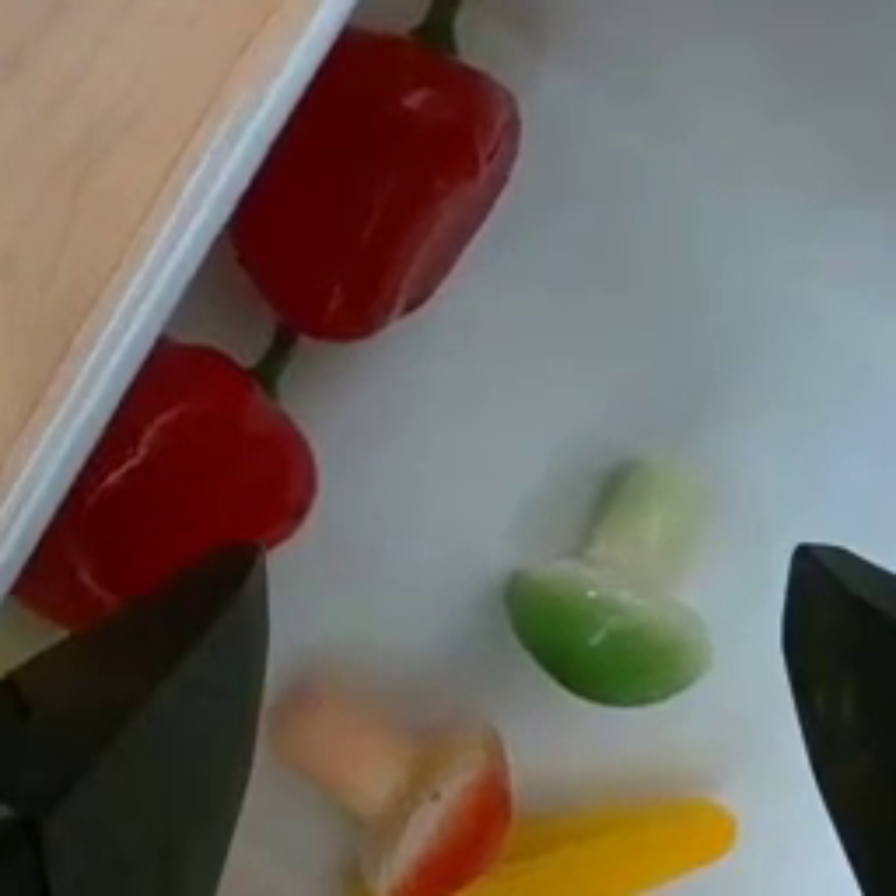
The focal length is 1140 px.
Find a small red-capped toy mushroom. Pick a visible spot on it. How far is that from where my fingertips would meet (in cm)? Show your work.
Where the fingertips would meet: at (493, 595), depth ≈ 11.0 cm
Small red-capped toy mushroom: at (421, 789), depth ≈ 17.0 cm
Ahead = object depth - fingertip depth = 17.0 - 11.0 = 6.0 cm
Right of the fingertips ≈ -0.5 cm
Down from the fingertips ≈ 4.0 cm
Straight-line distance = sqrt(ahead^2 + right^2 + down^2) = sqrt(6.0^2 + (-0.5)^2 + 4.0^2) = 7.2 cm
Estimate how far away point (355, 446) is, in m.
0.160
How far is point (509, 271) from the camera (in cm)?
16.1
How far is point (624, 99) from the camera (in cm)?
16.0
